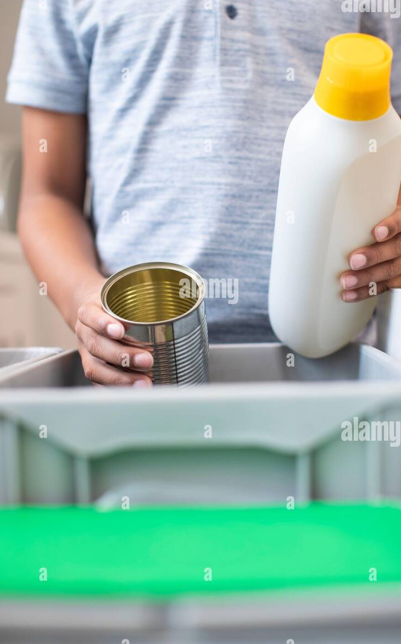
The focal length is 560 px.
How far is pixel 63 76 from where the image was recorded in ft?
2.41

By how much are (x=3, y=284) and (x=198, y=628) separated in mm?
1818

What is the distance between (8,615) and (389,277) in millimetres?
405

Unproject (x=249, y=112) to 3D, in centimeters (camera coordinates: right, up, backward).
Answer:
(6, 26, -68)

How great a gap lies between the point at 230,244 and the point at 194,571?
473 millimetres

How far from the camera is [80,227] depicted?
78cm

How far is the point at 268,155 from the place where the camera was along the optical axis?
70 cm

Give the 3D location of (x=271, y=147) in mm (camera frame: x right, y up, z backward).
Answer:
(89, 219, -697)

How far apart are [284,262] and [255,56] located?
355mm

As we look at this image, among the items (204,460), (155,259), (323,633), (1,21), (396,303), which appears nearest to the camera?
(323,633)

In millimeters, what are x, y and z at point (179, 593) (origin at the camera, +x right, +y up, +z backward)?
(-10, -123, -256)

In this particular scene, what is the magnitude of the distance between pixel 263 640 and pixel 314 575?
0.12 feet

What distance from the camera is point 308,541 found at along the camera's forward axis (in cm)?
29

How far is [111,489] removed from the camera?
0.35 m

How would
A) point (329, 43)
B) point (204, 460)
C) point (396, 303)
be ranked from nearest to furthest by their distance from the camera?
point (204, 460) < point (329, 43) < point (396, 303)

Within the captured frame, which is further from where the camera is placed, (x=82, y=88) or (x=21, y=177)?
(x=21, y=177)

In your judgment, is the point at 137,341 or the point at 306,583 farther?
the point at 137,341

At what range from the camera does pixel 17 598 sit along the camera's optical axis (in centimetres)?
26

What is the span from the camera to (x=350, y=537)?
0.29 m

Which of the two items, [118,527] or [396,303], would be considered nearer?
[118,527]

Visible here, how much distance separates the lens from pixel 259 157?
2.28 feet

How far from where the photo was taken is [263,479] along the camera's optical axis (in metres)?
0.34

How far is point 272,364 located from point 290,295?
111mm
